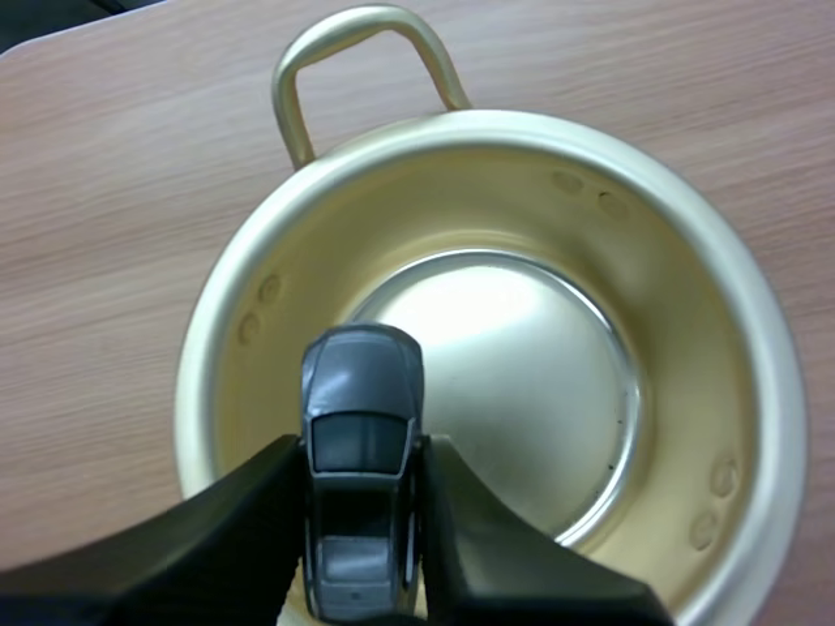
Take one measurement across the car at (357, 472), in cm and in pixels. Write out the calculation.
Actual span ~ 2.2 cm
Opposite edges: (308, 472), (414, 472)
Span in the image = 414 - 308 = 106 px
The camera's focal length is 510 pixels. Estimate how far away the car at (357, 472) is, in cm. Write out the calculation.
Depth = focal length * actual span / span in the image = 510 * 2.2 / 106 = 10.6 cm
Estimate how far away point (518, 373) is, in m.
0.200
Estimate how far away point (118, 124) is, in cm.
25.5
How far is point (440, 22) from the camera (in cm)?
23.9
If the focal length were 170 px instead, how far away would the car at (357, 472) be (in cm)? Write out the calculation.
Depth = focal length * actual span / span in the image = 170 * 2.2 / 106 = 3.5 cm
